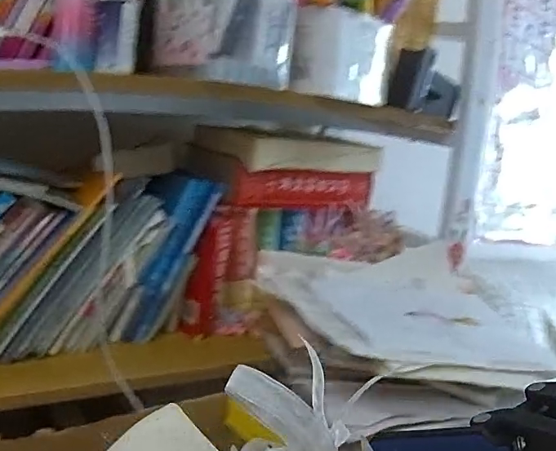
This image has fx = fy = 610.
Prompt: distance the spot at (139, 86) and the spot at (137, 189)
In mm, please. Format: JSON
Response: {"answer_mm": 138}

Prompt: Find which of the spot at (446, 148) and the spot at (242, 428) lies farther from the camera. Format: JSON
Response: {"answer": "spot at (446, 148)"}

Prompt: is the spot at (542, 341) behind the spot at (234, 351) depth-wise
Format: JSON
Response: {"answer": true}

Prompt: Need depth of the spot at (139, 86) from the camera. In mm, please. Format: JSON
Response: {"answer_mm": 521}

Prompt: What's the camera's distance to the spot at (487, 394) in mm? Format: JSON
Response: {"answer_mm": 552}

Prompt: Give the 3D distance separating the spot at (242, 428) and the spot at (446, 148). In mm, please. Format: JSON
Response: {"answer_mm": 530}

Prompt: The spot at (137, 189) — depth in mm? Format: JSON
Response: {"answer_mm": 626}

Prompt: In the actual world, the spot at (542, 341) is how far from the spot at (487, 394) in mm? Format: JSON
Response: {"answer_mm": 607}

